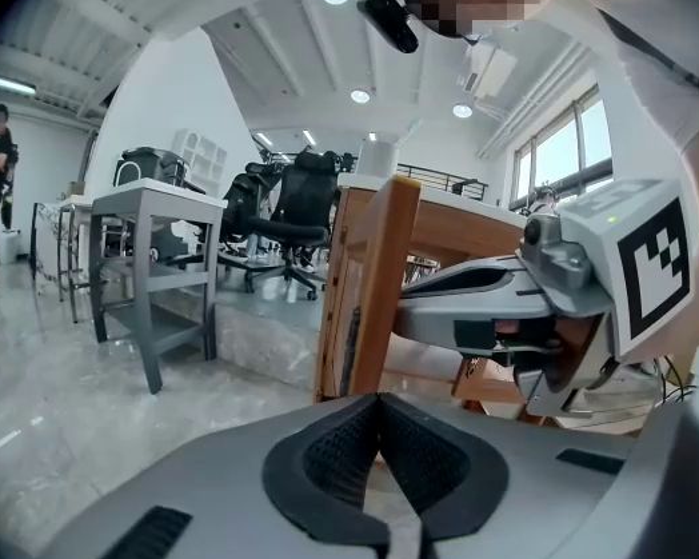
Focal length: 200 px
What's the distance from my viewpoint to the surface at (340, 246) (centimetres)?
Approx. 38.0 cm

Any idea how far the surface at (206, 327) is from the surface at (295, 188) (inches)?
Approx. 49.8 in

